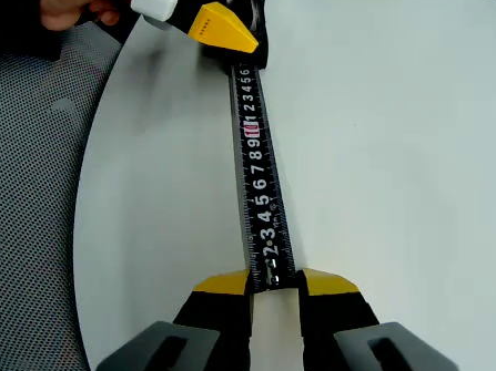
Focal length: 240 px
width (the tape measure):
2.2 centimetres
